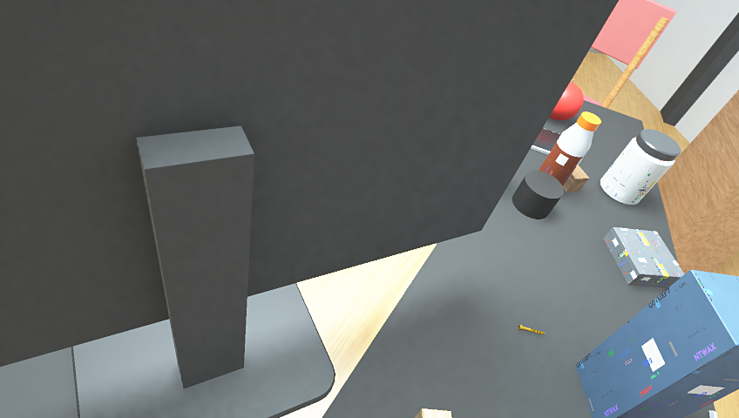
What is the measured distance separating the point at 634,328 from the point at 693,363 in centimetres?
7.0

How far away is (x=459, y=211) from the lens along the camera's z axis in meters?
0.466

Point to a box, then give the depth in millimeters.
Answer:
(642, 258), 650 millimeters

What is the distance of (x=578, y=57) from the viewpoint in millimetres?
368

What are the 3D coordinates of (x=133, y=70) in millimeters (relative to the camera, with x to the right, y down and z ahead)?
(-111, -65, 216)

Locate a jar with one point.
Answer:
(640,166)

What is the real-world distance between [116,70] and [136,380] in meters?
0.311

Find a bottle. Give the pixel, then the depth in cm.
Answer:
[571, 147], 68.8 cm

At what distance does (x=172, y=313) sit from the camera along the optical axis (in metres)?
0.323

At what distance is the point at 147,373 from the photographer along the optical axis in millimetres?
419

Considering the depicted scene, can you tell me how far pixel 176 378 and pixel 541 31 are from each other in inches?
16.60

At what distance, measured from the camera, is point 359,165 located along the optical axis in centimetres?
34.1

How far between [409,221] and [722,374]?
296 millimetres

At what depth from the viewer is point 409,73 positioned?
0.297 meters

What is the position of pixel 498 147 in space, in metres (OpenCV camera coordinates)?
(0.116, -0.055, 0.412)

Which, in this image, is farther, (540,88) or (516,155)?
(516,155)

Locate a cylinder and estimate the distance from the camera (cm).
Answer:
[537,194], 67.2 cm

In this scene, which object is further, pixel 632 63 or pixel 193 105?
pixel 632 63

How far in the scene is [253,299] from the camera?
0.493 metres

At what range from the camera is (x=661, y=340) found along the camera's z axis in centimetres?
42.1

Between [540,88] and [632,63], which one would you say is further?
[632,63]
